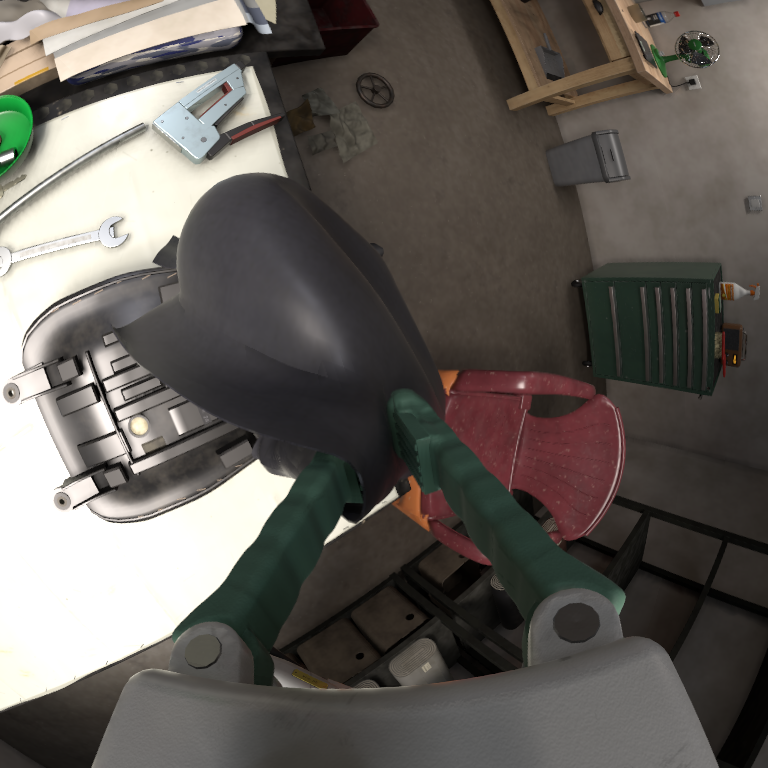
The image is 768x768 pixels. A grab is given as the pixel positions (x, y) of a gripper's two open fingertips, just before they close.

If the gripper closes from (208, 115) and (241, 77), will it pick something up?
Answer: No

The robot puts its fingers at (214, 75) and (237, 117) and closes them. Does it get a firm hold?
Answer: Yes

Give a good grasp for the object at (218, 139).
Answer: [[195, 84], [241, 115]]

